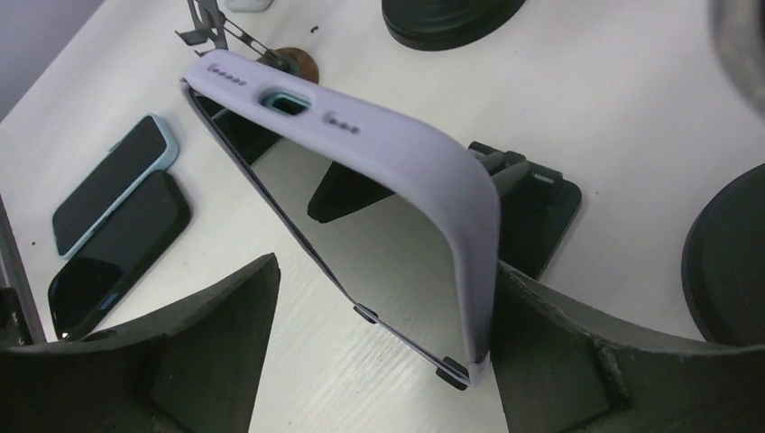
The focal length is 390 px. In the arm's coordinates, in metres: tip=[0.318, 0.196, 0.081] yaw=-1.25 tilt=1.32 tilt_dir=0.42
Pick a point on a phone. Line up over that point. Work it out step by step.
Phone: pixel (144, 152)
Spot straight below the gripper: (376, 261)
Error right in the picture ~ -0.259 m
Error up in the picture ~ 0.155 m
Picture right, in the arm's axes = (cos(yaw), sin(yaw)) = (cos(-1.25), sin(-1.25)) = (0.315, -0.949)
Picture up, in the arm's axes = (-sin(yaw), cos(yaw)) = (0.949, 0.315)
Move = error right * picture right + error up * picture up = -0.259 * (0.315, -0.949) + 0.155 * (0.949, 0.315) = (0.066, 0.295) m
New position = tip + move = (0.318, 0.196) + (0.066, 0.295) = (0.384, 0.491) m
Length of the move = sqrt(0.066**2 + 0.295**2) = 0.302 m
Lined up before the move (within 0.02 m)? 0.302 >= 0.02, so no
